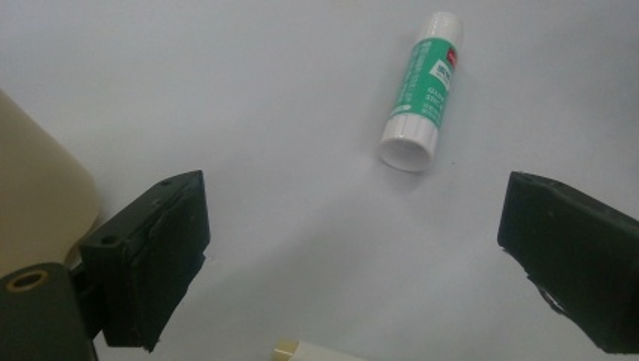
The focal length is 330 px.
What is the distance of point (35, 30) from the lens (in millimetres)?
195

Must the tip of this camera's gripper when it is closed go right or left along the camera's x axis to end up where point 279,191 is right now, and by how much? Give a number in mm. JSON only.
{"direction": "left", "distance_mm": 28}

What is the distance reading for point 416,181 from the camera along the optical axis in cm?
16.0

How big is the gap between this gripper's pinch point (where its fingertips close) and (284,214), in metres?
0.046

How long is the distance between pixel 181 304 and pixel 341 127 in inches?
4.37

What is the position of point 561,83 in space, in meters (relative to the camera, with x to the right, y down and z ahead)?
(0.151, -0.061, 0.202)

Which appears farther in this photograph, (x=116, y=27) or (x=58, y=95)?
(x=116, y=27)

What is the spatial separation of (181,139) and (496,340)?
166 mm

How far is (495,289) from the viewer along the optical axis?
0.450 feet

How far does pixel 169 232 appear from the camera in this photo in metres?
0.074

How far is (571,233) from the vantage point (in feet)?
0.238

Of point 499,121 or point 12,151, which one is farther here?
point 499,121

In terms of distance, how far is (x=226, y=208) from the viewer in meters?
0.147

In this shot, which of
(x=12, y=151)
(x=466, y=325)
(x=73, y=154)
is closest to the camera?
(x=12, y=151)

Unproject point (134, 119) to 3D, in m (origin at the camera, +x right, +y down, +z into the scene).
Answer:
(-0.095, -0.032, 0.168)

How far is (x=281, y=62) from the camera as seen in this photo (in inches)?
7.62

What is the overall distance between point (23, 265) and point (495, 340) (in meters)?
0.171

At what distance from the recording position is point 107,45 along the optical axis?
0.632ft

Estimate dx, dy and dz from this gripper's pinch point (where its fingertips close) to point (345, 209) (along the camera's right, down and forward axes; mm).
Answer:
(2, 11, 39)

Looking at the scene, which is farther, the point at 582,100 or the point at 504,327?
the point at 582,100

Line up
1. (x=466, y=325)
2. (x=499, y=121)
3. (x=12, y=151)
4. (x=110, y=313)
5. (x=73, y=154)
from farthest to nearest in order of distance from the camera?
(x=499, y=121)
(x=73, y=154)
(x=466, y=325)
(x=12, y=151)
(x=110, y=313)

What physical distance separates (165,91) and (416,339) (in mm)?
173

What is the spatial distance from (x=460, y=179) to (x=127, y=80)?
186mm

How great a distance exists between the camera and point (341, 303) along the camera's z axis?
130 millimetres

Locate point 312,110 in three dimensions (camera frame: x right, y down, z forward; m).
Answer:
(-0.004, -0.038, 0.178)

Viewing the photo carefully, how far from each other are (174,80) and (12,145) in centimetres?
10.3

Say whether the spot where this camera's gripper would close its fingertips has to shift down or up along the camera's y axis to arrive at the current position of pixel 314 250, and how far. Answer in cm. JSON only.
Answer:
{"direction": "down", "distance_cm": 2.8}
